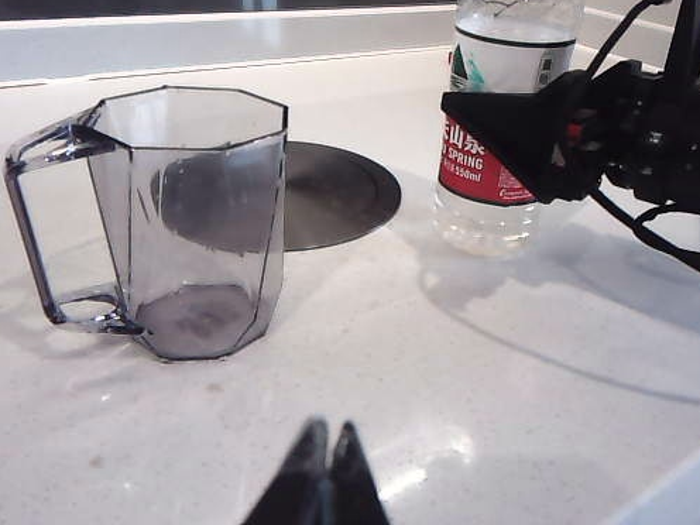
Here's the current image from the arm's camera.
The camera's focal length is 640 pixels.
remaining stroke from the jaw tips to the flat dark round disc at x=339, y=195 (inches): 13
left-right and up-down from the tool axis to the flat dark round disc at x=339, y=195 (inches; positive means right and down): -1, 5
